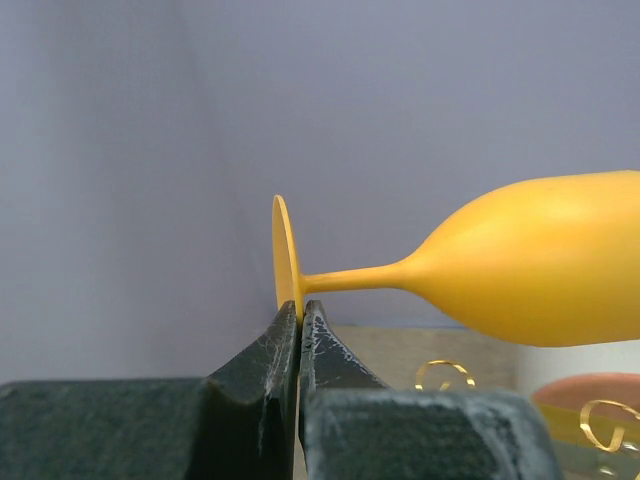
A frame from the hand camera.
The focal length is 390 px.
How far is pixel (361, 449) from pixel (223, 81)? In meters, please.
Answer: 0.559
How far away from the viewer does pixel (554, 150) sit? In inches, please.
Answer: 21.0
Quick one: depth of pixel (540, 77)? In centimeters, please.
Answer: 47.7
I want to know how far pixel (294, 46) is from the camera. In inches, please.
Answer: 18.9
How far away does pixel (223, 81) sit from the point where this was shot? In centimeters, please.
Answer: 51.8
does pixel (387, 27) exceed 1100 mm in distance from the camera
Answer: no
